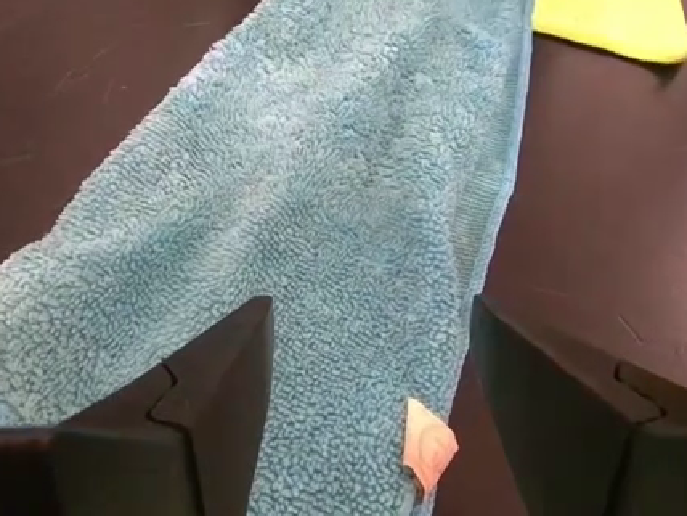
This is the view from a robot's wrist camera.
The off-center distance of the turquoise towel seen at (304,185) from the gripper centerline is 1.9 cm to the left.
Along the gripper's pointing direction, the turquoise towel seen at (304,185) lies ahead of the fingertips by 8.5 cm.
